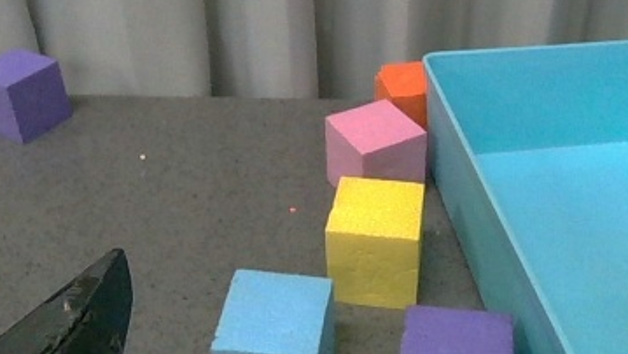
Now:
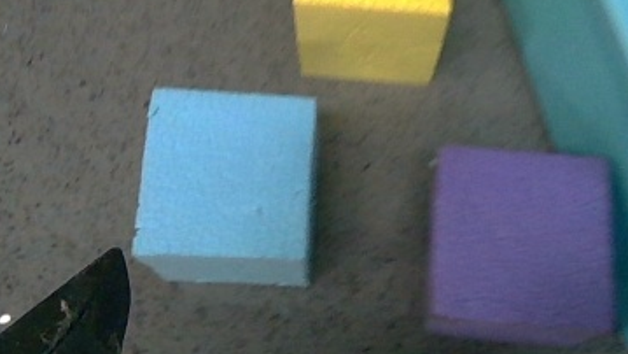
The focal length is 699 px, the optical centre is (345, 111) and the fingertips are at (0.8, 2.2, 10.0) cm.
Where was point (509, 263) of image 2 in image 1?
out of view
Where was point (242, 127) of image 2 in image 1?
[286, 289]
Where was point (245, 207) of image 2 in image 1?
[283, 330]
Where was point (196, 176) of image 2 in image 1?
[255, 313]
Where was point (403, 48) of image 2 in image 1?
[393, 272]
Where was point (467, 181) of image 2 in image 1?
[422, 323]
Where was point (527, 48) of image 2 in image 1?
[481, 287]
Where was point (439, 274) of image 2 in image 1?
out of view
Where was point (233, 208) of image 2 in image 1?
[276, 330]
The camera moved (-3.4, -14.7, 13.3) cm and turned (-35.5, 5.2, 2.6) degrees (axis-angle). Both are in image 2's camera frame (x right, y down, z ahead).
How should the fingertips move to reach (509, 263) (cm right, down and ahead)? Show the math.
Match in image 1: out of view, so can't triangulate
Depth ~ 22.0 cm
Right of the camera = (x - centre x) * depth / focal length = (509 - 345) * 22.0 / 699 = 5.2 cm
Down from the camera = (y - centre y) * depth / focal length = (263 - 111) * 22.0 / 699 = 4.8 cm
From the fingertips = (right, down, depth) - fingertips = (5.2, 4.8, 22.0) - (0.8, 2.2, 10.0) = (4.4, 2.6, 12.0) cm
Would the fingertips close on that exact spot? no
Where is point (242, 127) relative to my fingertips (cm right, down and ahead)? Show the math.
Match in image 1: (286, 289)
Lens distortion: small
With the camera's turn undone = (286, 289) rotated by (35.5, -5.2, -2.6) degrees = (214, -157)
Disparity in y = -157 - 127 = -284 px
Pixels from centre = -157 - 111 = -268 px
Depth = (focal length * move down - pixels from centre * move ahead) / disparity = (699 * (-14.7) - (-268) * 13.3) / (-284) = (-10275.3 - (-3564.4)) / (-284) = -6710.9 / (-284) = 23.6 cm
Right of the camera = (x - centre x) * depth / focal length = (242 - 345) * 23.6 / 699 = -3.5 cm
Down from the camera = (y - centre y) * depth / focal length = (127 - 111) * 23.6 / 699 = 0.5 cm
From the fingertips = (right, down, depth) - fingertips = (-3.5, 0.5, 23.6) - (0.8, 2.2, 10.0) = (-4.3, -1.7, 13.6) cm
Would the fingertips close on that exact spot? no
